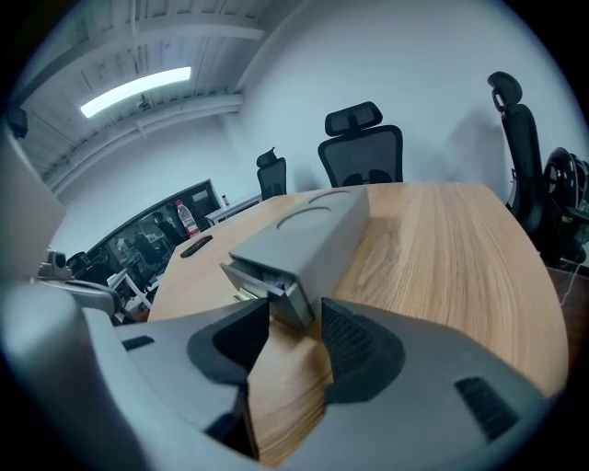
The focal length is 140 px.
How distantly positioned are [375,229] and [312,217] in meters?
0.126

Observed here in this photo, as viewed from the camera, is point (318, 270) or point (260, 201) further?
point (260, 201)

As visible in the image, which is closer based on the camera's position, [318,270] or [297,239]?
[318,270]

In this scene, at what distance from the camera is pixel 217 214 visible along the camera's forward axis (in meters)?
1.697

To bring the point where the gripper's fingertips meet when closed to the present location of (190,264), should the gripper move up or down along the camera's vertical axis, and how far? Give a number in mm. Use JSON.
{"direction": "down", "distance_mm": 44}

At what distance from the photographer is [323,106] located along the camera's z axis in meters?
1.086

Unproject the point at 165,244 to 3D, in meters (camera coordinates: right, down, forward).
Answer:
(-2.437, 0.203, 2.052)

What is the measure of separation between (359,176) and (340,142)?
253 millimetres

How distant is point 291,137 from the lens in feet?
5.144

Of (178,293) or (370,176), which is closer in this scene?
(178,293)

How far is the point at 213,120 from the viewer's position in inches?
79.59

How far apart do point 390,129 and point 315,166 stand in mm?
1034

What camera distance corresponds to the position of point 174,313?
18.4cm

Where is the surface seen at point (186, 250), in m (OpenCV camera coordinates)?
(-0.445, 0.071, 0.484)

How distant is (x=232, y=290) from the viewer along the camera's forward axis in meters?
0.205

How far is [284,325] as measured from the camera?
5.00 inches

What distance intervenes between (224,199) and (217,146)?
1051 mm

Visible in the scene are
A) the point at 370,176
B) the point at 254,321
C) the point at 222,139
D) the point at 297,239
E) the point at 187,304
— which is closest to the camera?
the point at 254,321

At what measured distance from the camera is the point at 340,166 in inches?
32.31

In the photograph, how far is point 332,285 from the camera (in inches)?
5.37

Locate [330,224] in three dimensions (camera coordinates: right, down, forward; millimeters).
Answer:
(39, -10, 148)

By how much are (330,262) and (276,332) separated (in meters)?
0.089

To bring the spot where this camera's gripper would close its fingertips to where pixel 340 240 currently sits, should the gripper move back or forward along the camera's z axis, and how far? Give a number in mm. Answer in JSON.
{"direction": "forward", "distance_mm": 40}

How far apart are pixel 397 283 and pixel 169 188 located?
9.934 ft

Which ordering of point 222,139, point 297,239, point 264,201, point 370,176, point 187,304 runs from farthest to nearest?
point 222,139, point 264,201, point 370,176, point 187,304, point 297,239

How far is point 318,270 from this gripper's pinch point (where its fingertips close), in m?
0.035

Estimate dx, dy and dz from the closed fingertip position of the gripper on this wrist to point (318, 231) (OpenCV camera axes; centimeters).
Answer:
(3.1, -5.5, 3.4)
